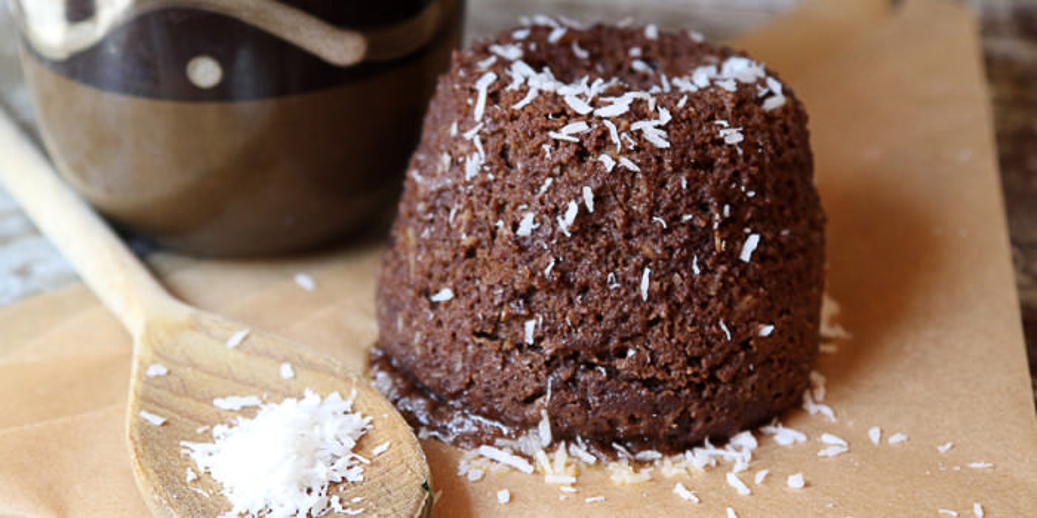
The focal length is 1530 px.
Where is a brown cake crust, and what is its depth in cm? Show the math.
Position in the image: (618, 261)
Edges: (391, 239), (822, 252)
Size in pixels = √((822 - 391)² + (252 - 239)²) = 431 px
True size ≈ 7.5 cm
Depth = focal length × true size / size in pixels = 1530 × 7.5 / 431 = 26.6 cm
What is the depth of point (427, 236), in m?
0.277
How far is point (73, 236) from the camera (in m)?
0.312
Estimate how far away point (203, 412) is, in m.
0.268
